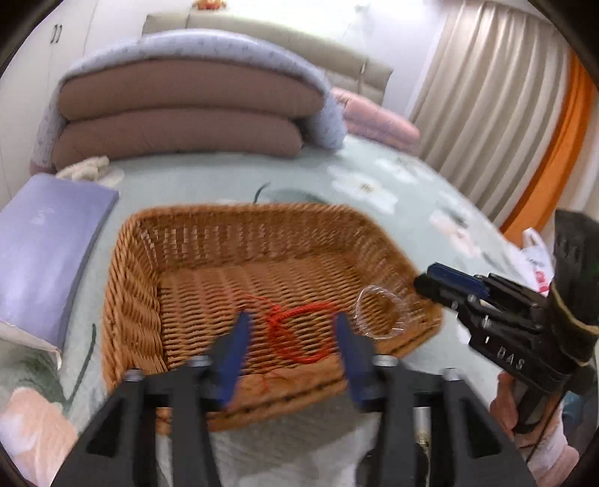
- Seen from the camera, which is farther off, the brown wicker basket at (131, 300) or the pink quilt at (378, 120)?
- the pink quilt
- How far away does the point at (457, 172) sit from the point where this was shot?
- 142.0 cm
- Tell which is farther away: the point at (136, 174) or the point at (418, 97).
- the point at (418, 97)
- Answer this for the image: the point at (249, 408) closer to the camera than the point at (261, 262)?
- yes
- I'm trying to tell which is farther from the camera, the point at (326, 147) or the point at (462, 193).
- the point at (462, 193)
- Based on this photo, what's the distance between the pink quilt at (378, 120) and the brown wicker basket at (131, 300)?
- 132.0 cm
